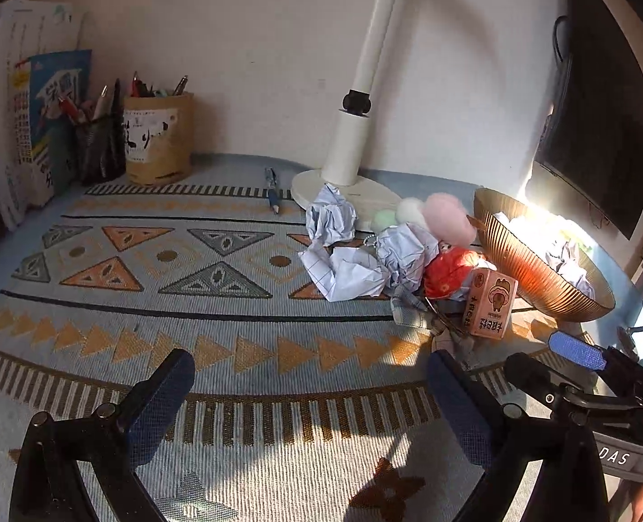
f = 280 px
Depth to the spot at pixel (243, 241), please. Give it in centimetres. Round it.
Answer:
25
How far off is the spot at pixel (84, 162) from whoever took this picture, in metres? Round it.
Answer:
0.27
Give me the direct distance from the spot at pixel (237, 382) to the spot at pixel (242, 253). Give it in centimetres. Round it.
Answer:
12
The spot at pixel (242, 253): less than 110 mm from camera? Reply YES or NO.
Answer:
NO
